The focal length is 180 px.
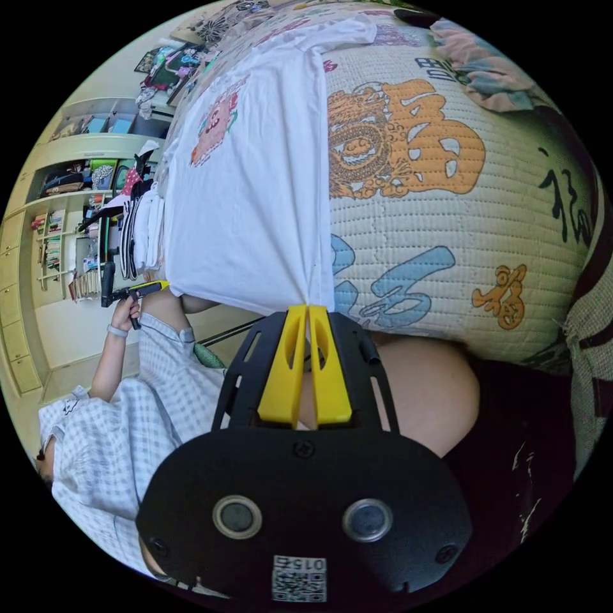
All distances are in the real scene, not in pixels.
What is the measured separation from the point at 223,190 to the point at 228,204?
0.033m

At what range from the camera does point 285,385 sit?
0.070 metres

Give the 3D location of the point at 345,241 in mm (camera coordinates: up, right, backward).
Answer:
(62, 33, -148)

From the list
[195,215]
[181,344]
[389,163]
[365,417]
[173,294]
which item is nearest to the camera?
[365,417]

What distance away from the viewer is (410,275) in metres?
0.125

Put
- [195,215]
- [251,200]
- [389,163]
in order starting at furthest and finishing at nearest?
[195,215]
[251,200]
[389,163]

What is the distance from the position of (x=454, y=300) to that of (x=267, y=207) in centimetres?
21.5

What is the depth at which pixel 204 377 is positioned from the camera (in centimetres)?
26.3

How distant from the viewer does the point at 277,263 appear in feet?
0.671

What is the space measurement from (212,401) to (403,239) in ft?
0.984

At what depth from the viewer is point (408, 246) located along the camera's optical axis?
0.393ft

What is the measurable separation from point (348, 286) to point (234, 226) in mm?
191

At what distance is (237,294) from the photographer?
0.273 m

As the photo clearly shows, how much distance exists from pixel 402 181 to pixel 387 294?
95 mm

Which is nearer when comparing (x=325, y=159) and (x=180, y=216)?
(x=325, y=159)

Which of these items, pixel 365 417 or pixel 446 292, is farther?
pixel 446 292

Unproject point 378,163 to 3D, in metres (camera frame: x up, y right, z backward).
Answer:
(0.128, 0.061, -0.117)

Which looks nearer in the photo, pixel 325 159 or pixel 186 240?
pixel 325 159

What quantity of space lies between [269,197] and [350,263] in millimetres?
131

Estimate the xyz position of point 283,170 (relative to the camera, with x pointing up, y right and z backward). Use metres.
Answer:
(0.162, -0.028, -0.169)

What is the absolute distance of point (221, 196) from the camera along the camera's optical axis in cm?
23.6

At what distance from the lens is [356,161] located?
4.96 inches

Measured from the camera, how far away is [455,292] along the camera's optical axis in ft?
0.358
